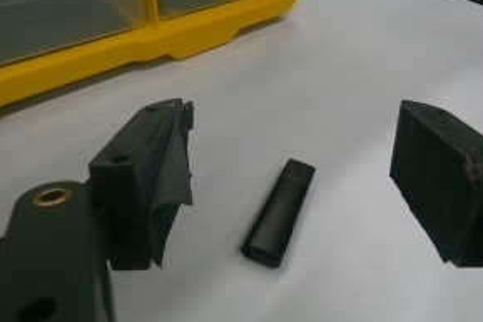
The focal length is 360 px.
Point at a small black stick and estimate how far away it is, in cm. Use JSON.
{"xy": [279, 211], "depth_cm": 16.7}
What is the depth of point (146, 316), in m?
0.134
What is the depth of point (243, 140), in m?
0.207
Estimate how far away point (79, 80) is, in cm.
22.3
